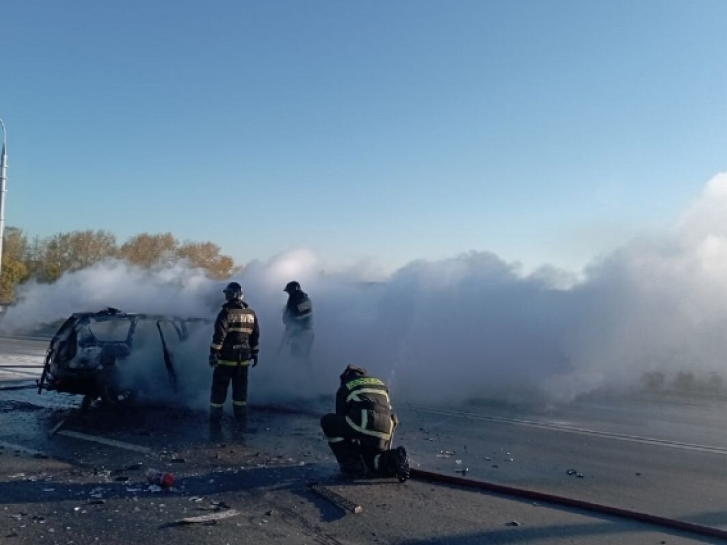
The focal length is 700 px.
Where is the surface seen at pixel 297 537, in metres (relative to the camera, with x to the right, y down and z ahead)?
(-0.47, 1.91, 5.04)

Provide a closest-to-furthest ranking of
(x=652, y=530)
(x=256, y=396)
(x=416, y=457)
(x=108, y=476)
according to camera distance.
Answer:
(x=652, y=530), (x=108, y=476), (x=416, y=457), (x=256, y=396)

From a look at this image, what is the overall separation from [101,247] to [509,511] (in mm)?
38573

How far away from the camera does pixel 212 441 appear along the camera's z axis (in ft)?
27.4

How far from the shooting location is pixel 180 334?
11224 millimetres

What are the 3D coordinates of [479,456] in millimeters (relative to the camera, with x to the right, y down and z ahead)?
(1337, 2116, 8025)

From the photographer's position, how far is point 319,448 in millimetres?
8158

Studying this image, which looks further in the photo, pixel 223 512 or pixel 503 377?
pixel 503 377

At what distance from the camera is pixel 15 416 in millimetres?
9889

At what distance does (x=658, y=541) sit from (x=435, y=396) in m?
7.65

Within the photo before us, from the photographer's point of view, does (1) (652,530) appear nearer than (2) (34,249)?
Yes

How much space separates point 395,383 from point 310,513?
7998 millimetres

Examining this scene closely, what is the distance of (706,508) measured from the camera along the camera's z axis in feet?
20.1

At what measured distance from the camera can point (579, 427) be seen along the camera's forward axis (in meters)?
10.3

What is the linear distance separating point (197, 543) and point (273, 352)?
837 centimetres

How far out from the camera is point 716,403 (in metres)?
13.8

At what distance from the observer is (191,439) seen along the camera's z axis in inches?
332

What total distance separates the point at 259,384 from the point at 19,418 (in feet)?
13.1

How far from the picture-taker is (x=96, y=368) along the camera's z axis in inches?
395

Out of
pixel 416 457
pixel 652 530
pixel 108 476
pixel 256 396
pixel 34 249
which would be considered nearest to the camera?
pixel 652 530

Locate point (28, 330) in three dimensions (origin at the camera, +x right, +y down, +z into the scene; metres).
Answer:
(-14.20, 2.46, 29.66)

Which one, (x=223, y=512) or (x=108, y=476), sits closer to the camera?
(x=223, y=512)

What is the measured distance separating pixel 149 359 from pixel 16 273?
36.8 metres
